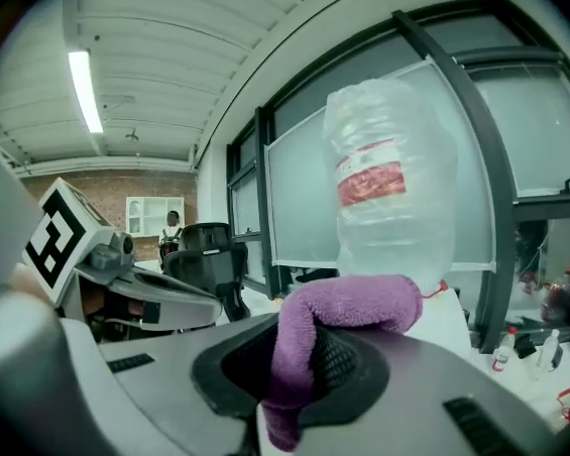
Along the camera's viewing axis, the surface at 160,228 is 2.29 m out.
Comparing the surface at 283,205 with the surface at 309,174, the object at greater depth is the surface at 283,205.
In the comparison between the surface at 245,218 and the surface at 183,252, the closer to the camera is the surface at 183,252.
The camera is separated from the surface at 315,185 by 1.12 m.
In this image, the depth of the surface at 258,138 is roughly 1.54 m.
